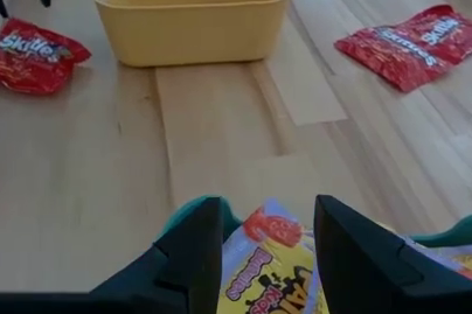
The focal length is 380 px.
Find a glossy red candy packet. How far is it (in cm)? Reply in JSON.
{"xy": [30, 58], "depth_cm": 28.9}
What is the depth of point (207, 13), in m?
0.270
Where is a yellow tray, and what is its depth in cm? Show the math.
Pixel: (181, 18)
Edges: (99, 10), (285, 5)
Size in the image = √((285 − 99)² + (10 − 5)²) = 186 px
True size ≈ 13.5 cm
Depth = focal length × true size / size in the image = 380 × 13.5 / 186 = 27.6 cm
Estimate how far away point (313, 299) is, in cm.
13.9
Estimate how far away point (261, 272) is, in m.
0.147
